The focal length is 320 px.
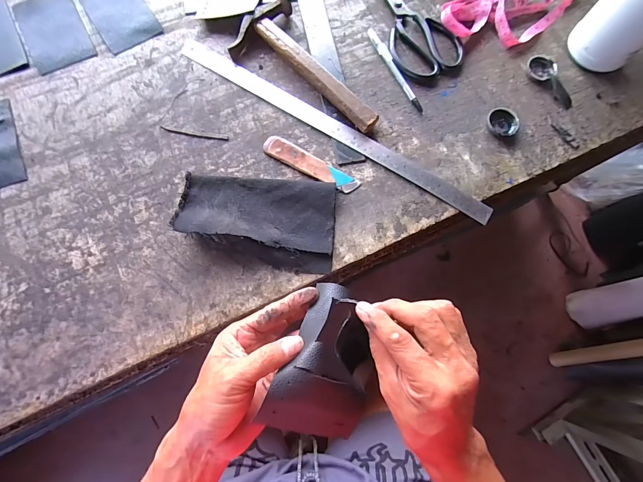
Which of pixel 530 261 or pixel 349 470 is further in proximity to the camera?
pixel 530 261

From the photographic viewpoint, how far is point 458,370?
223mm

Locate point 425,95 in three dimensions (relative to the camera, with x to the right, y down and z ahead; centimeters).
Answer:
(14.8, -20.7, 45.2)

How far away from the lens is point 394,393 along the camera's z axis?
24.1 centimetres

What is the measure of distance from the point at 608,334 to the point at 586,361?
4.93 inches

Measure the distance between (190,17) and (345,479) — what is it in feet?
2.318

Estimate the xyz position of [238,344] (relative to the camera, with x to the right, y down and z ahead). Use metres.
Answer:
(-0.069, 0.086, 0.264)

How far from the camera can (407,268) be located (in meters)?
1.167

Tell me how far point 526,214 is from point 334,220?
113.8 centimetres

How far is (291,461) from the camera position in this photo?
458 mm

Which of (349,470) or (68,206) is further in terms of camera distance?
(349,470)

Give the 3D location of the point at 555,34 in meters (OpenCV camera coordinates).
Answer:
(0.358, -0.316, 0.489)

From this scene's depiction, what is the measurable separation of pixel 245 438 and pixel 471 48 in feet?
1.885

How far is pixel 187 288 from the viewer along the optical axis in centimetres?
37.4

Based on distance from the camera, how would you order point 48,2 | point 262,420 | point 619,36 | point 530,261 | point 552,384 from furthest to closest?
point 530,261 → point 552,384 → point 48,2 → point 619,36 → point 262,420

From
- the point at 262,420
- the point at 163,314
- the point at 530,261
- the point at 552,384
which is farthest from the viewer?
the point at 530,261

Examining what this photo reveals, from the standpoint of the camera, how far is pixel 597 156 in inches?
41.96

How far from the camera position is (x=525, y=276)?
1208 mm

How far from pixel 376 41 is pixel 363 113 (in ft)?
0.455

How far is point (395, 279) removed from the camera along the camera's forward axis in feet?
3.784

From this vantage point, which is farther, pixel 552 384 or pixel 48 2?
pixel 552 384

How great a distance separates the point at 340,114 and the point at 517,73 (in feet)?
0.899

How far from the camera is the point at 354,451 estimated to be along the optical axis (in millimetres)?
491
